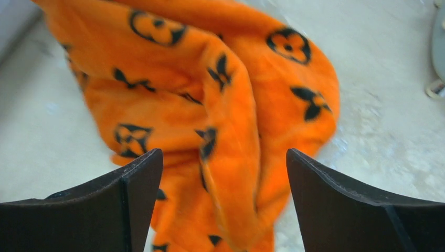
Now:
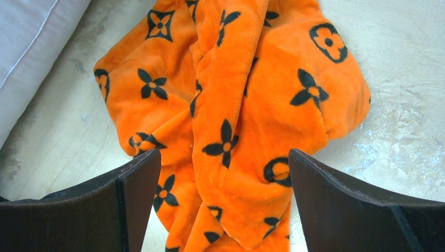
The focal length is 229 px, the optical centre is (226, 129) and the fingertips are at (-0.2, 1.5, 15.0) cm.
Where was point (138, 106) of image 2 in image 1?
[122, 96]
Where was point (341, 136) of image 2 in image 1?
[331, 134]
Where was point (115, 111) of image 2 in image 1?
[92, 99]
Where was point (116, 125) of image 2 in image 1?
[94, 115]
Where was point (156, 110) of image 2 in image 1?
[142, 101]
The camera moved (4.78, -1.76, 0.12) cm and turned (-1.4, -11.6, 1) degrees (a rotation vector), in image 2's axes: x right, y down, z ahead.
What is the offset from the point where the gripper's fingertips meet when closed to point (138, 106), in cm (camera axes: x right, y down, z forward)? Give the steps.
Match in image 1: (122, 96)
Lens distortion: small
Corrected for the turn = (122, 96) rotated by (1.4, 11.6, -1) degrees = (173, 94)
Disparity in x = 173 - 138 = 35 px
Pixels from centre = 173 - 226 = -53 px
Depth = (focal length × move right - pixels from centre × move ahead) / disparity = (229 × 4.78 - (-53) × 0.12) / 35 = (1094.62 - (-6.36)) / 35 = 1100.98 / 35 = 31.5 cm
Right of the camera ≈ -12.2 cm
Down from the camera ≈ -3.3 cm
From the fingertips = (right, down, depth) - fingertips = (-12.2, -3.3, 31.5) - (-0.2, 1.5, 15.0) = (-12.0, -4.8, 16.5) cm
Between the fingers? no
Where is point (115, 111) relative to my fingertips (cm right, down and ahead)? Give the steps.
Match in image 1: (92, 99)
Lens distortion: small
Corrected for the turn = (92, 99) rotated by (1.4, 11.6, -1) degrees = (148, 98)
Disparity in x = 148 - 115 = 33 px
Pixels from centre = 148 - 226 = -78 px
Depth = (focal length × move right - pixels from centre × move ahead) / disparity = (229 × 4.78 - (-78) × 0.12) / 33 = (1094.62 - (-9.36)) / 33 = 1103.98 / 33 = 33.5 cm
Right of the camera ≈ -16.5 cm
Down from the camera ≈ -2.8 cm
From the fingertips = (right, down, depth) - fingertips = (-16.5, -2.8, 33.5) - (-0.2, 1.5, 15.0) = (-16.3, -4.3, 18.5) cm
Between the fingers? no
